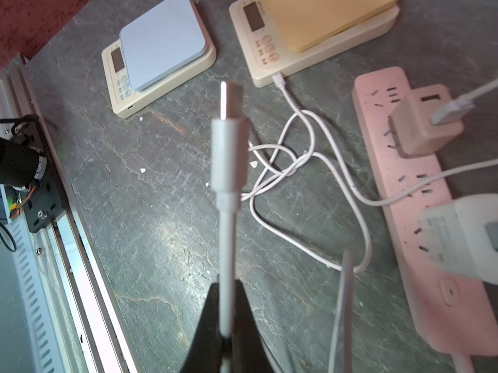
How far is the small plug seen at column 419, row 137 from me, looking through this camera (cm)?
17.4 centimeters
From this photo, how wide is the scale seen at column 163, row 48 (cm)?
17.8 centimeters
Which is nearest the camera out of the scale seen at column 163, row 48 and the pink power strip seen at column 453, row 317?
the pink power strip
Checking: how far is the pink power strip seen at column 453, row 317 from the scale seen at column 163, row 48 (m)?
0.403 meters
